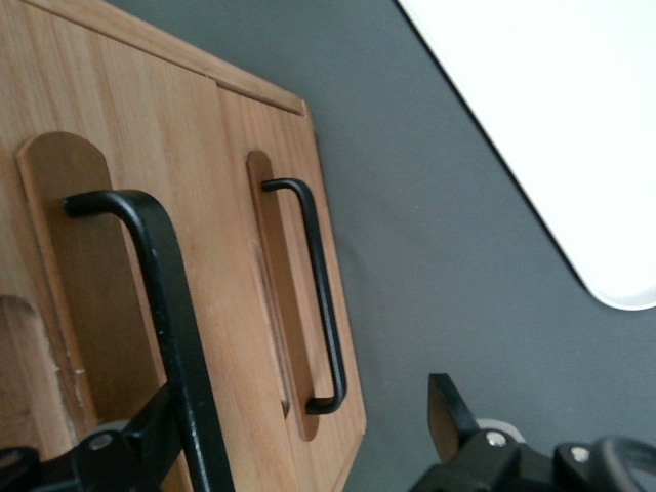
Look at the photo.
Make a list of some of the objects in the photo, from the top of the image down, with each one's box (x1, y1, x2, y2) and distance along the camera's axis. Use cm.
- wooden cabinet: [0, 0, 365, 492]; 19.4 cm
- white board: [399, 0, 656, 310]; 31.4 cm

